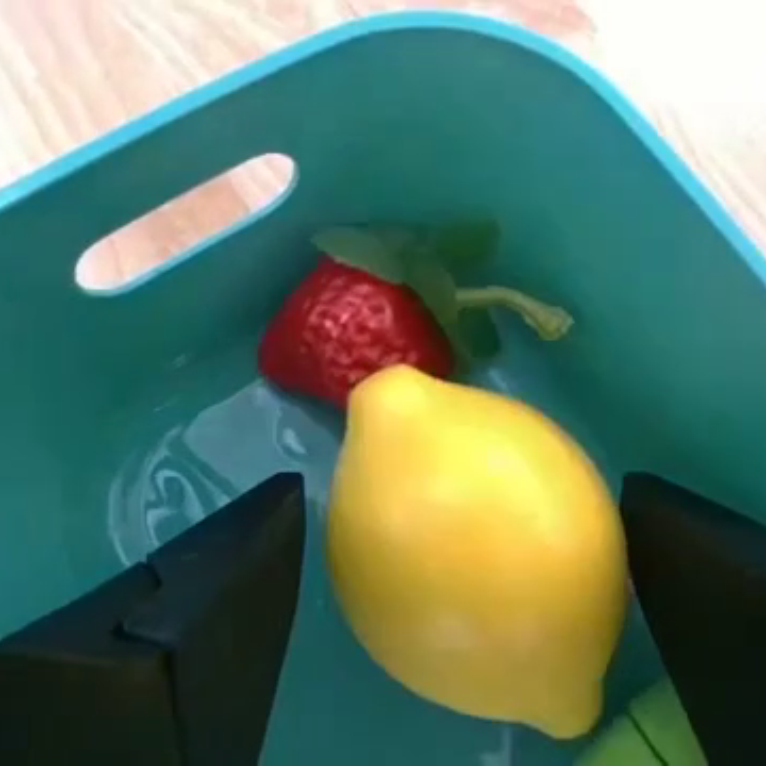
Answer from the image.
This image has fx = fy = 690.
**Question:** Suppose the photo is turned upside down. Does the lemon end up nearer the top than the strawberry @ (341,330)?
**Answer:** Yes.

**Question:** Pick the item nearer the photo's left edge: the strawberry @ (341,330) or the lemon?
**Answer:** The strawberry.

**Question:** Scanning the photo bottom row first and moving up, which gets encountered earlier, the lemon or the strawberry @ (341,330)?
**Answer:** The lemon.

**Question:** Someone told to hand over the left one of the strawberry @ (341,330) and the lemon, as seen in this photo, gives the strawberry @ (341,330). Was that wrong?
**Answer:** No.

